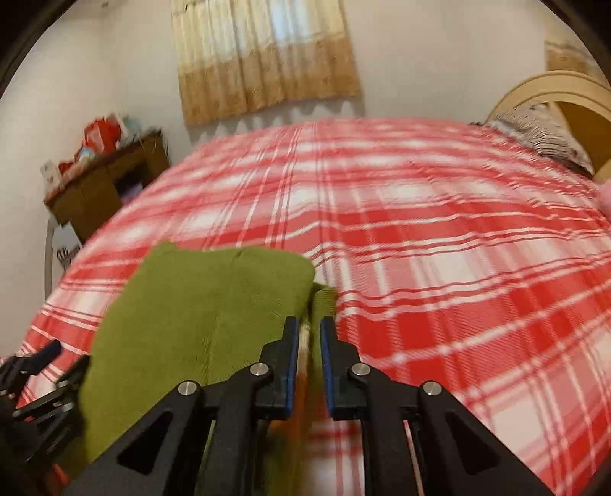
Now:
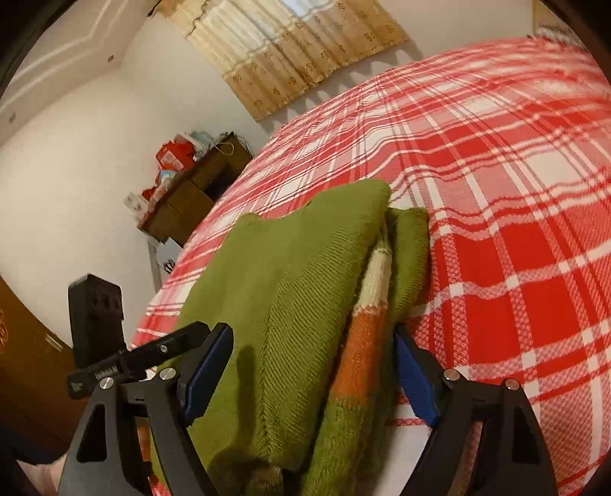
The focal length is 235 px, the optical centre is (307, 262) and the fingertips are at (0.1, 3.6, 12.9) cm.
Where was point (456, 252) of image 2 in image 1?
[357, 330]
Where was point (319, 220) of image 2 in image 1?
[251, 279]
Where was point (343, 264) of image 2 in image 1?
[273, 331]
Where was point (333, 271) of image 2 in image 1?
[263, 334]
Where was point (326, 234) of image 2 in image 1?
[257, 297]
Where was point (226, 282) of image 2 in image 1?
[143, 312]
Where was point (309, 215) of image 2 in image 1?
[240, 271]
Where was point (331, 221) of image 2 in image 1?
[264, 283]
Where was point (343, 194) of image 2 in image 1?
[274, 258]
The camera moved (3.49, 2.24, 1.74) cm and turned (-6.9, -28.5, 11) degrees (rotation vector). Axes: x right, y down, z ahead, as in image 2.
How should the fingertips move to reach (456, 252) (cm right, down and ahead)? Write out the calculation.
Same point in image 1: (357, 330)
Lens distortion: too large to triangulate
Estimated depth ≈ 11.3 cm
Right of the camera ≈ 8.4 cm
Down from the camera ≈ -0.5 cm
From the fingertips = (right, down, depth) - fingertips = (8.4, -0.5, 11.3) - (0.1, 3.6, 12.9) = (8.3, -4.1, -1.6) cm
Would closing now pinch that exact spot? no
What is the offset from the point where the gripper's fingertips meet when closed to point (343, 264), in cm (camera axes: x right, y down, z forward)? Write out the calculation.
Same point in image 1: (273, 331)
Lens distortion: small
Without the rotation = (273, 331) rotated by (6.9, 28.5, -11) degrees = (405, 298)
Parallax in x = 405 - 343 = 62 px
Pixels from centre = 405 - 307 = 98 px
Depth = (focal length · move right - pixels from centre · move ahead) / parallax = (235 · 3.49 - 98 · 1.74) / 62 = (820.15 - 170.52) / 62 = 649.63 / 62 = 10.5 cm
Right of the camera = (x - centre x) · depth / focal length = (343 - 307) · 10.5 / 235 = 1.6 cm
Down from the camera = (y - centre y) · depth / focal length = (264 - 262) · 10.5 / 235 = 0.1 cm
From the fingertips = (right, down, depth) - fingertips = (1.6, 0.1, 10.5) - (0.1, 3.6, 12.9) = (1.5, -3.5, -2.4) cm
Would closing now pinch that exact spot? no
